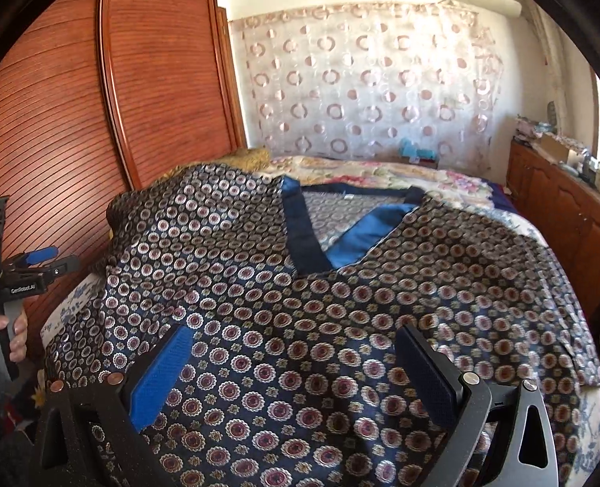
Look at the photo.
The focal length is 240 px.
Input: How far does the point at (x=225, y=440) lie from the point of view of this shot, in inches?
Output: The depth is 4.7 inches.
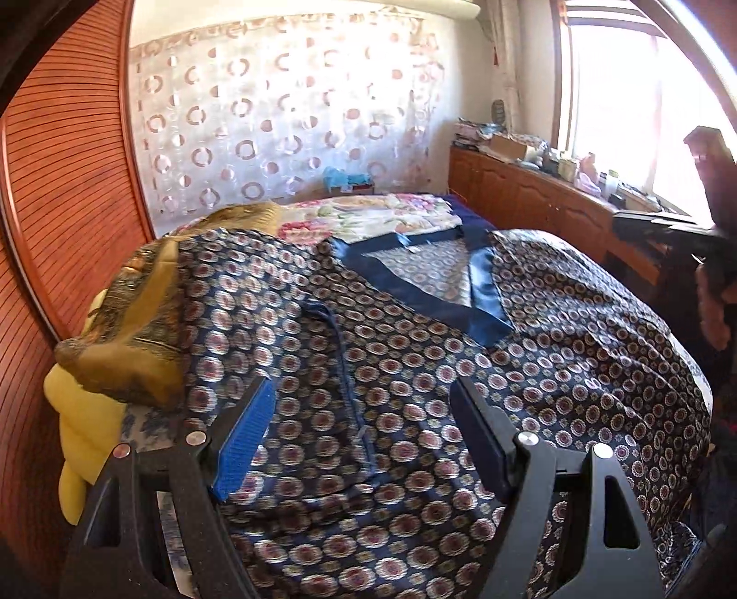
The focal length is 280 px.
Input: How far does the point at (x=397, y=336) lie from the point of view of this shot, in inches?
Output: The depth is 10.0 inches.
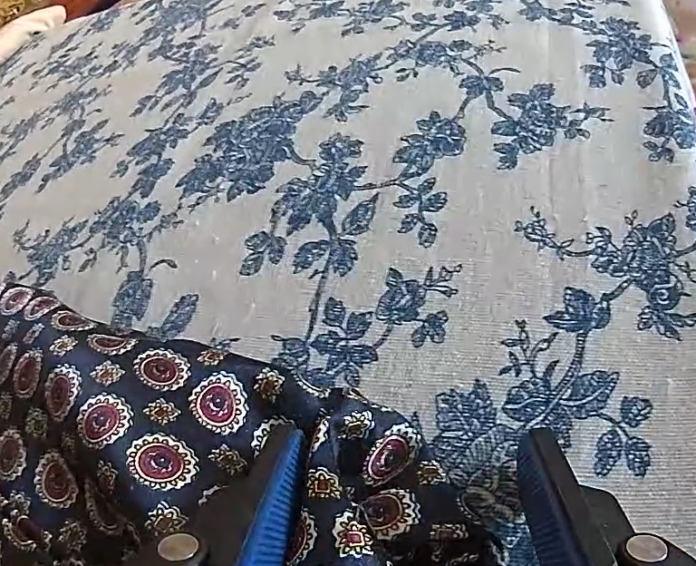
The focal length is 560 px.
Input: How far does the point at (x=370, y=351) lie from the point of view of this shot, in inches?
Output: The depth is 6.6 inches.
